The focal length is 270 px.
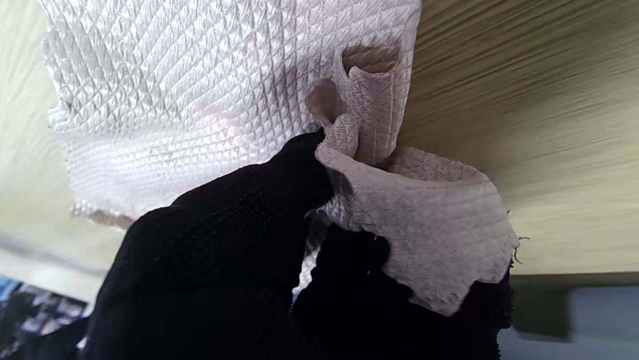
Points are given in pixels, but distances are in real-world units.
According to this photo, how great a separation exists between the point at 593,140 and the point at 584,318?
0.409 ft

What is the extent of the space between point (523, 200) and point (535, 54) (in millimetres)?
65

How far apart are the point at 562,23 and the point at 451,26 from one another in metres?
0.024

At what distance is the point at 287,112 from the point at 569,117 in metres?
0.084

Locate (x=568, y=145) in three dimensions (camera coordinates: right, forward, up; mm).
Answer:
(82, 85, 13)

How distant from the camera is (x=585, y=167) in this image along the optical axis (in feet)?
0.298

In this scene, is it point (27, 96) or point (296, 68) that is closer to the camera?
point (296, 68)

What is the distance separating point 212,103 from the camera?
0.315 ft

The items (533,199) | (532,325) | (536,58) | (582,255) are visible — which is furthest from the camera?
(532,325)

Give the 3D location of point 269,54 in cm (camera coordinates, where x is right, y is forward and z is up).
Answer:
(-1.2, 7.9, 3.8)

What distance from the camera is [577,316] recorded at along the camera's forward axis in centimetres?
14.9

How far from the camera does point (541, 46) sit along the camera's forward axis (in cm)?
6.5

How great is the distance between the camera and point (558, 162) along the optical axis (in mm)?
91

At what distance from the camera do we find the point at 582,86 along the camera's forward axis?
0.231 ft

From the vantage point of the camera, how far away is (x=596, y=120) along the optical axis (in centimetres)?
7.7

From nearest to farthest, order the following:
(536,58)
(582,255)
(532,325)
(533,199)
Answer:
(536,58)
(533,199)
(582,255)
(532,325)

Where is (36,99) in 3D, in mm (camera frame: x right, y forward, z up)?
(-118, 115, 37)

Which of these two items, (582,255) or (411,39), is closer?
(411,39)

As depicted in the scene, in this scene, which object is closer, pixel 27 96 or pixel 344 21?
pixel 344 21

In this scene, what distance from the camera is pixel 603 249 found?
0.125m

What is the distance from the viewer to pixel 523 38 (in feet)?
0.212

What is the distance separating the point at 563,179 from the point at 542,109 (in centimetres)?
3.7
